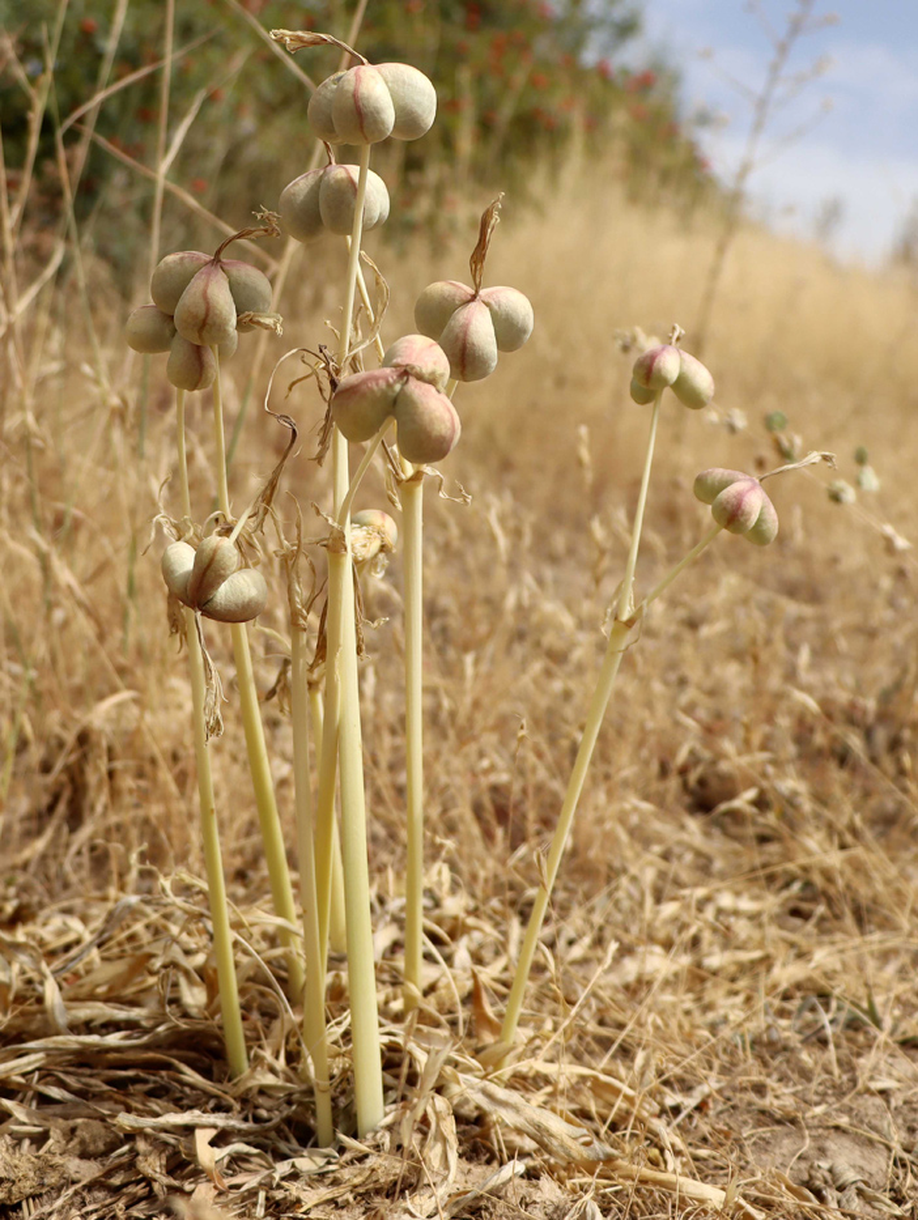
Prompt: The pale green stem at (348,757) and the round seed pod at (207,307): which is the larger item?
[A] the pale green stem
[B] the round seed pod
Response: A

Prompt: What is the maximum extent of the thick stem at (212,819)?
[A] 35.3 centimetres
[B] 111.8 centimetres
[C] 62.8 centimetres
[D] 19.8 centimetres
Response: D

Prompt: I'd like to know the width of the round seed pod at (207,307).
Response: 1.4 centimetres

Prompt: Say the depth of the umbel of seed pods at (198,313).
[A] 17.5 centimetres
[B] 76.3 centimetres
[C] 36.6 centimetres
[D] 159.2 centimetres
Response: C

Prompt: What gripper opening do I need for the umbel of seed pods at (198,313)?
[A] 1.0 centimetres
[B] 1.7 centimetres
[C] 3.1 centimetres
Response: C

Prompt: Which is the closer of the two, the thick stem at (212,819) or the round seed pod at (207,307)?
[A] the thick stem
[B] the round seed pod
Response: B

